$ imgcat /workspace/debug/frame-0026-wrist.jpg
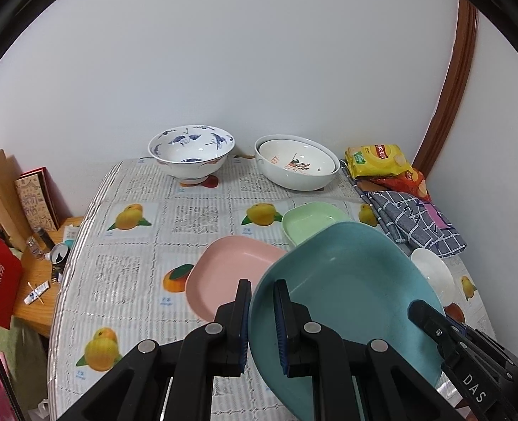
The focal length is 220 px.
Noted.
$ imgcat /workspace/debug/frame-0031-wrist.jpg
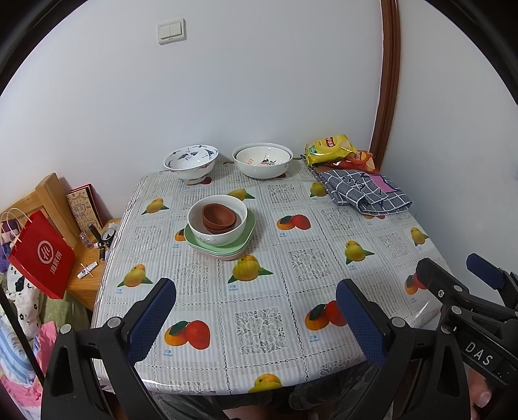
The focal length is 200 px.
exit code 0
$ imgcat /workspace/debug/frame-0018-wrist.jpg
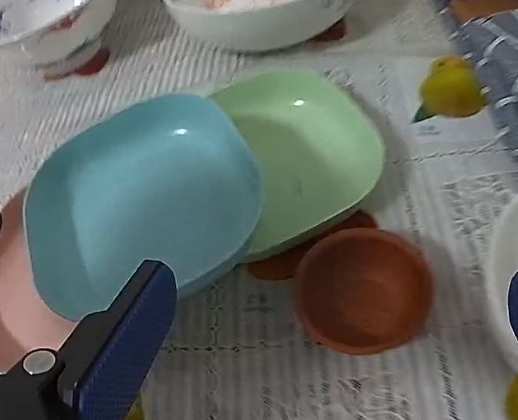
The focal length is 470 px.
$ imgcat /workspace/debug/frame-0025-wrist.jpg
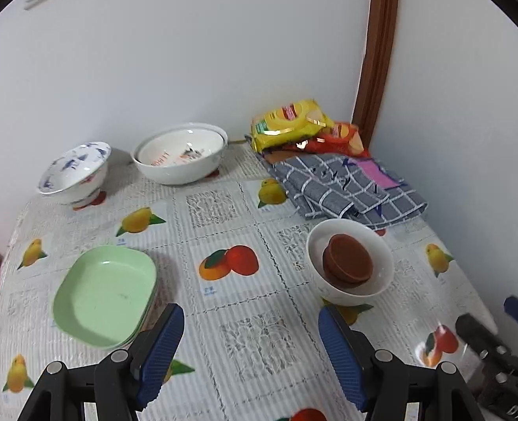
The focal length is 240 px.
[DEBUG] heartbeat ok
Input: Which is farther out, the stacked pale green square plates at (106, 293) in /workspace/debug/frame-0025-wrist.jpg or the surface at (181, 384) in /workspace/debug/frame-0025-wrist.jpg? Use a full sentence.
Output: When the stacked pale green square plates at (106, 293) in /workspace/debug/frame-0025-wrist.jpg and the surface at (181, 384) in /workspace/debug/frame-0025-wrist.jpg are compared by camera distance, the farther is the stacked pale green square plates at (106, 293) in /workspace/debug/frame-0025-wrist.jpg.
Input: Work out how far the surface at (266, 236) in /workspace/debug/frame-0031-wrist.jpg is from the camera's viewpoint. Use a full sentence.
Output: The distance between the lens and the surface at (266, 236) in /workspace/debug/frame-0031-wrist.jpg is 44.8 cm.
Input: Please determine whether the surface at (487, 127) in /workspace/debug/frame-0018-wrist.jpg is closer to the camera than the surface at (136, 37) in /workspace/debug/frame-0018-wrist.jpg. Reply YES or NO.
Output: YES.
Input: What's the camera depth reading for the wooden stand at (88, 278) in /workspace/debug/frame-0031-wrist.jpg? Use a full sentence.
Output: From where the picture was taken, the wooden stand at (88, 278) in /workspace/debug/frame-0031-wrist.jpg is about 52.1 cm away.
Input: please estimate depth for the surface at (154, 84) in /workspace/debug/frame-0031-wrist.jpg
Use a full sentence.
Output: The z-distance from the camera to the surface at (154, 84) in /workspace/debug/frame-0031-wrist.jpg is 47.2 cm.
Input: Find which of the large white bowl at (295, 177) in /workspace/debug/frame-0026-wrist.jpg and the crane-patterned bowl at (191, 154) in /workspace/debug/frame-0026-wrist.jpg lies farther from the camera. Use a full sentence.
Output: Of the large white bowl at (295, 177) in /workspace/debug/frame-0026-wrist.jpg and the crane-patterned bowl at (191, 154) in /workspace/debug/frame-0026-wrist.jpg, the one farther from the camera is the crane-patterned bowl.
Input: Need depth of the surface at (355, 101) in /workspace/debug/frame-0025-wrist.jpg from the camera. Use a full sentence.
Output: Measured from the camera, the surface at (355, 101) in /workspace/debug/frame-0025-wrist.jpg is 66.0 cm away.
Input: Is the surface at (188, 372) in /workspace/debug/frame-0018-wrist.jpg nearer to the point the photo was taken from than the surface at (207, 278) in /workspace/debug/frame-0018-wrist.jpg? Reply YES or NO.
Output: NO.
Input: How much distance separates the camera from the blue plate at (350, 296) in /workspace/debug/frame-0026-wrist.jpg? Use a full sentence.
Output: The blue plate at (350, 296) in /workspace/debug/frame-0026-wrist.jpg sits 14.1 cm from the camera.
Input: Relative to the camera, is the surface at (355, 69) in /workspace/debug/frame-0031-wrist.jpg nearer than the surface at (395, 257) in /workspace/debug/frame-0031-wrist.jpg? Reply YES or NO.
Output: NO.
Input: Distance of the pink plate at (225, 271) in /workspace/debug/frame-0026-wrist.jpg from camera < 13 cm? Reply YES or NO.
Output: NO.
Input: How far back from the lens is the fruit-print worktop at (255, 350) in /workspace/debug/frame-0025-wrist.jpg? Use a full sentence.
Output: The distance between the camera and the fruit-print worktop at (255, 350) in /workspace/debug/frame-0025-wrist.jpg comes out to 24.1 cm.
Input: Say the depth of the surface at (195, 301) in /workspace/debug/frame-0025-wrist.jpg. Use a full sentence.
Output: The estimated depth of the surface at (195, 301) in /workspace/debug/frame-0025-wrist.jpg from the camera is 28.2 cm.
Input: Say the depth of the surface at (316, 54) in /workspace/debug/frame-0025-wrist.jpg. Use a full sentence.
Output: The surface at (316, 54) in /workspace/debug/frame-0025-wrist.jpg has a depth from the camera of 52.5 cm.
